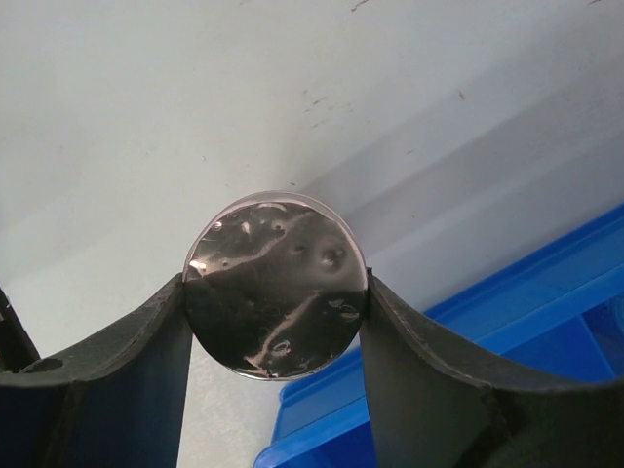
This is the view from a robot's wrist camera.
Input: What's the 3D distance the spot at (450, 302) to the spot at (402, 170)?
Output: 8.8 cm
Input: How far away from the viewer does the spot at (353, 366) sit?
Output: 25.7 cm
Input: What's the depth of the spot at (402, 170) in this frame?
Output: 27.1 cm
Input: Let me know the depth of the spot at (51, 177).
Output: 27.5 cm
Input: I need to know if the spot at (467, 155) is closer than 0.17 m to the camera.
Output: No
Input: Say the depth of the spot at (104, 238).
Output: 27.7 cm
